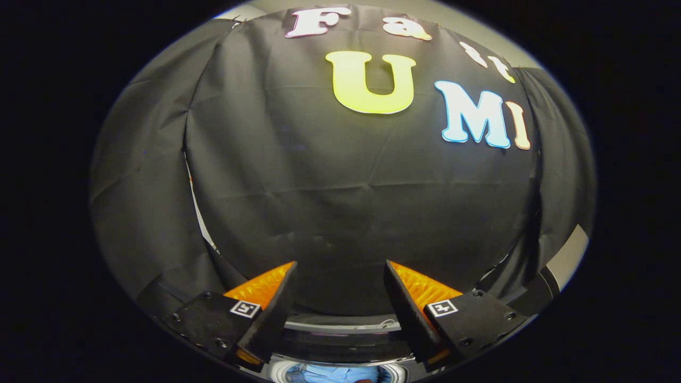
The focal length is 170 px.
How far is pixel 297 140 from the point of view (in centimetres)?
48.2

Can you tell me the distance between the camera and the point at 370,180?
1.823 ft

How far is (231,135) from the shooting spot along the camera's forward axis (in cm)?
40.4

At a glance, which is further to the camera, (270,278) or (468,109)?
(468,109)

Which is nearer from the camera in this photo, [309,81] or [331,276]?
[309,81]

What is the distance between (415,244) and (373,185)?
12.62 inches

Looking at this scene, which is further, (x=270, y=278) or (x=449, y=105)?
(x=449, y=105)

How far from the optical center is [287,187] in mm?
511

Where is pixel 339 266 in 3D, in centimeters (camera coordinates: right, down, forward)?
(-2.3, 29.6, 62.1)

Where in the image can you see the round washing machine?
[340,340]

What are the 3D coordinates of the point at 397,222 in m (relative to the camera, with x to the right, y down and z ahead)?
(0.185, 0.099, 0.603)

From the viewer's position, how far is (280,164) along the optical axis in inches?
19.22

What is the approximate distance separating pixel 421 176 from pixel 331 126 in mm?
353

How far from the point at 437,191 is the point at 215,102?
33.06 inches

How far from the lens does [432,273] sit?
0.670 m

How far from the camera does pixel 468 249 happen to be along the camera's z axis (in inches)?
24.97

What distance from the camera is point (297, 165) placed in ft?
1.652

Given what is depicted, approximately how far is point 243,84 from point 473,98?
2.778 feet
